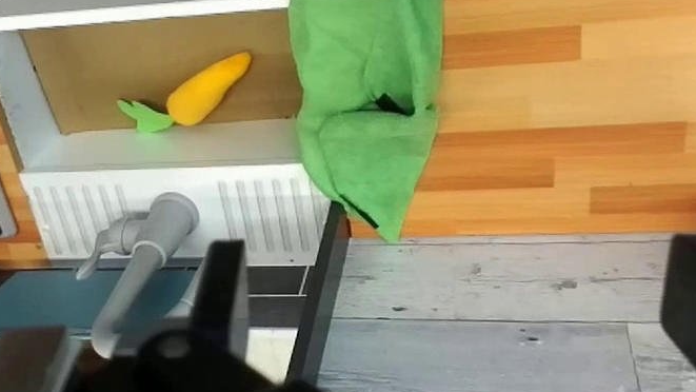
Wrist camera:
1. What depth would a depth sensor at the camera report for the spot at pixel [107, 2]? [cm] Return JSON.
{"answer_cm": 72.2}
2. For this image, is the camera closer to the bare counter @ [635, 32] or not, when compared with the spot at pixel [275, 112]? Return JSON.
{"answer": true}
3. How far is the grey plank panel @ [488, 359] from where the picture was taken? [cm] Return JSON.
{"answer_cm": 58.9}
